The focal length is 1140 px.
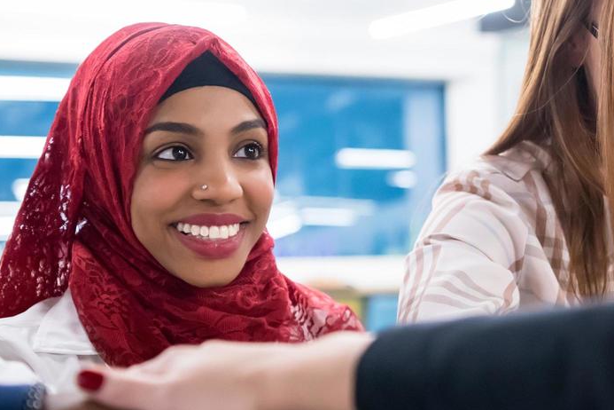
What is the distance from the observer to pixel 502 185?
1.76 m

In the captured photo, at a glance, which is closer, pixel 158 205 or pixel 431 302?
pixel 431 302

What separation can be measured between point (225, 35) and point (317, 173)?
166 cm

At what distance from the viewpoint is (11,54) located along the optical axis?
9.85 m

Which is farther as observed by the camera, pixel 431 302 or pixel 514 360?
pixel 431 302

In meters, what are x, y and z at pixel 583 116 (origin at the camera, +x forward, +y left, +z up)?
(1.89, -0.46, 0.15)

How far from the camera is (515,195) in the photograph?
1751 millimetres

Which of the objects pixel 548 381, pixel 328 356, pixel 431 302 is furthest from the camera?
pixel 431 302

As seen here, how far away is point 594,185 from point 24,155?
889 centimetres

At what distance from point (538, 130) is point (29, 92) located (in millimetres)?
8795

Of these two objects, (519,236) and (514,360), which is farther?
(519,236)

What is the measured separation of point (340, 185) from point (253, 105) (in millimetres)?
9285

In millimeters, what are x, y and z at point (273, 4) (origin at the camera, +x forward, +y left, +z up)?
(11085, 310, 1903)

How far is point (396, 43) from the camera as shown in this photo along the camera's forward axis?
11463mm

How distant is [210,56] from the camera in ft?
6.94

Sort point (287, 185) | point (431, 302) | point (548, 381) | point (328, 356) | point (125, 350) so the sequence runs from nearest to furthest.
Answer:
point (548, 381), point (328, 356), point (431, 302), point (125, 350), point (287, 185)

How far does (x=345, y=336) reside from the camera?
90 centimetres

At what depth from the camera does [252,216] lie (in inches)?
82.1

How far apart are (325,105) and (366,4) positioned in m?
1.07

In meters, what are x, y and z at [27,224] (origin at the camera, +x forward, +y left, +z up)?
(2.16, 0.51, -0.04)

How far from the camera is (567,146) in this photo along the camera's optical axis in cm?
180

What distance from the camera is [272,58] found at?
35.5ft

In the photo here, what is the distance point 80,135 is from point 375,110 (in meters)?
9.72
